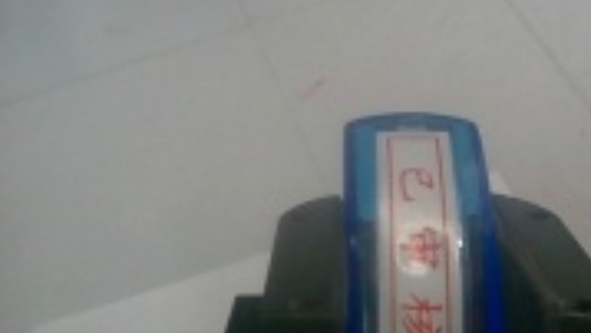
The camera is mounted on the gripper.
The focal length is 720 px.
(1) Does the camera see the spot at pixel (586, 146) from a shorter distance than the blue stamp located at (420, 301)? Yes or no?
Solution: No
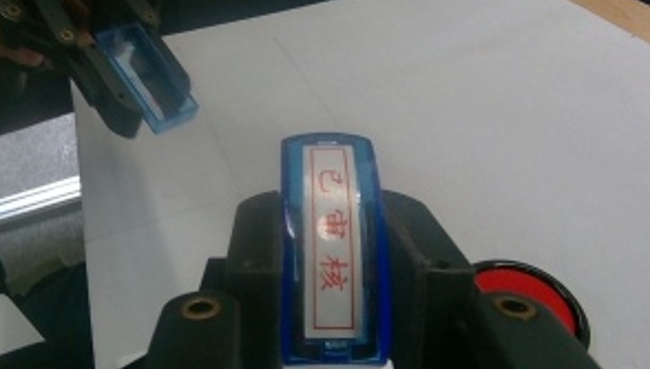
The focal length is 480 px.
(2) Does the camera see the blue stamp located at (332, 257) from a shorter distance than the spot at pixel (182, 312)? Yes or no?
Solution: No
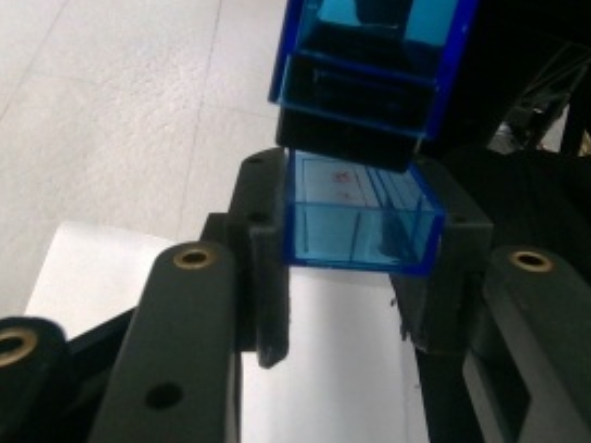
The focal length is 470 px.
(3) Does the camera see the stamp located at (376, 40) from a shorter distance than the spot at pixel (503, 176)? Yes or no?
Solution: Yes
